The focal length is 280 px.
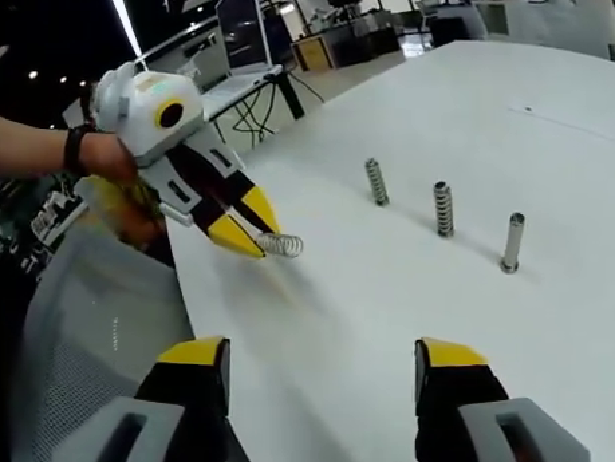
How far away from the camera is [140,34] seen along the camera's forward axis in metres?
3.753

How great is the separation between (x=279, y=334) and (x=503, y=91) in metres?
0.577

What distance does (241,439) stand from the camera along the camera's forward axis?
0.184m

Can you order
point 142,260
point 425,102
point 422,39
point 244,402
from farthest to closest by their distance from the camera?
point 422,39 > point 425,102 > point 142,260 > point 244,402

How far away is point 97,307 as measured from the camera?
0.898ft

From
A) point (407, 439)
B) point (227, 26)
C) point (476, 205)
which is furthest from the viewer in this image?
point (227, 26)

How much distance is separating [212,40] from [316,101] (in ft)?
11.007

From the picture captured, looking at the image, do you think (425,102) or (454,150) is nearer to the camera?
(454,150)

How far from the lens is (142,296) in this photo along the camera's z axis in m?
0.360

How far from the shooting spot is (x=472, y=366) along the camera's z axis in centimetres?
7.5

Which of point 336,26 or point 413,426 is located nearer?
point 413,426

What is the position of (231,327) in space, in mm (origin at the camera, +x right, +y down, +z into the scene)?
(-81, 102, 280)

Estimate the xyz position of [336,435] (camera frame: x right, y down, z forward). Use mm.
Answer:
(20, 148, 165)

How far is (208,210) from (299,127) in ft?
1.528

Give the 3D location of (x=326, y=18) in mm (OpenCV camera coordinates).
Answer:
(309, -3891, 4128)

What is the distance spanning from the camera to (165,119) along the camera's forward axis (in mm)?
188

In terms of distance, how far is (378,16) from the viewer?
398.5cm

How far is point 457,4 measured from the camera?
2920 mm

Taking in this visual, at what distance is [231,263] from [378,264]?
193mm

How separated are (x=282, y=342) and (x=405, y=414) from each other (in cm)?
12.7

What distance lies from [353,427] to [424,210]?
0.226 m

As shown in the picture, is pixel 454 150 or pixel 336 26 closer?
pixel 454 150

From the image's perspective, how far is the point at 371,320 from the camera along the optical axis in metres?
0.226
